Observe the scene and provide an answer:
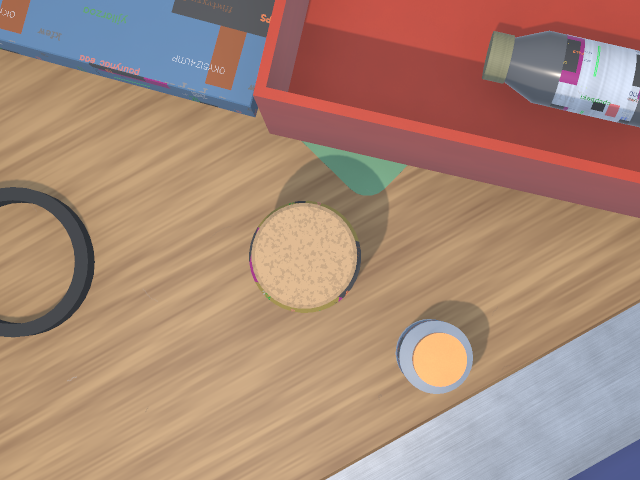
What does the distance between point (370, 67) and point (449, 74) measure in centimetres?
5.0

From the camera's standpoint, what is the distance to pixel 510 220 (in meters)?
0.880

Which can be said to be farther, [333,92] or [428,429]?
[428,429]

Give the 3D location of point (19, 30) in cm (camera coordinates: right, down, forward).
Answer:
(-17.9, -12.5, 83.7)

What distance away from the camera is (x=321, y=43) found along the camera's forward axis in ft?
2.892

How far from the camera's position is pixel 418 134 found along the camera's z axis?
0.717m

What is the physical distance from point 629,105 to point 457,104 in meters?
0.107

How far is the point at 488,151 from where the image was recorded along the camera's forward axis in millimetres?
720

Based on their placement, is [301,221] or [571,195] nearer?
[301,221]

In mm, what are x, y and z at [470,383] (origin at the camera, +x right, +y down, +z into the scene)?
(94, 90, 876)

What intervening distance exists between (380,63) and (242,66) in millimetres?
97

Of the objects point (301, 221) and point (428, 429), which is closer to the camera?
point (301, 221)

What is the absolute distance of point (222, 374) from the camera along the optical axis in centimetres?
87.8

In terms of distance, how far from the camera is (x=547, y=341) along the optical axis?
876 mm

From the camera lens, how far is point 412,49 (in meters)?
0.881

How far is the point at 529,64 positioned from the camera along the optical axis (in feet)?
2.750

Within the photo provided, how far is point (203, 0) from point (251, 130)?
0.092m

